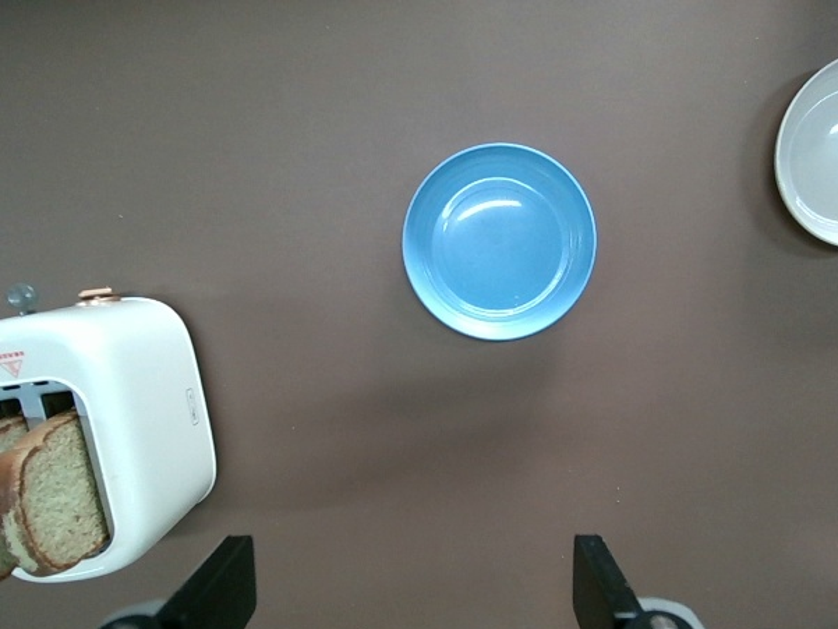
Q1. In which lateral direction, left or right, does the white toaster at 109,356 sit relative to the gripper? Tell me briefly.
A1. Confirmed: left.

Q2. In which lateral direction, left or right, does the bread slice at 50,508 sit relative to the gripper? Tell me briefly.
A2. Confirmed: left.

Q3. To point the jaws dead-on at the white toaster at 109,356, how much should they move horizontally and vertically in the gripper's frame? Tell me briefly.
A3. It's 26.7 centimeters to the left and 2.6 centimeters up.

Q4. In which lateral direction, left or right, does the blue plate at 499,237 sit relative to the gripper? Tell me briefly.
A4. Confirmed: right.

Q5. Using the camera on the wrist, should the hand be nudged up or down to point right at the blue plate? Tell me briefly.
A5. Up, toward the blue plate.

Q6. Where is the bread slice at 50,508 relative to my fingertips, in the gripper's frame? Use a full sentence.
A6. Shift 28.2 centimeters to the left, 8.0 centimeters down and 22.0 centimeters forward.

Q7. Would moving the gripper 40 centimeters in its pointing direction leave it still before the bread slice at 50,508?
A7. nope

